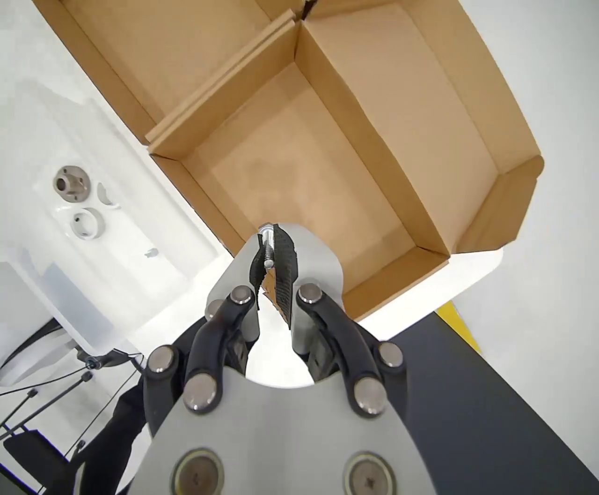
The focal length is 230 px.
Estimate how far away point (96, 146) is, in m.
0.313
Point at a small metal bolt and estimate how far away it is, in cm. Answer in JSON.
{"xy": [267, 243], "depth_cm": 12.6}
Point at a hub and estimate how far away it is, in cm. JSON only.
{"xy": [69, 184], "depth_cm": 31.0}
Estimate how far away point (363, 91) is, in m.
0.229
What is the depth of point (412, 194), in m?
0.253
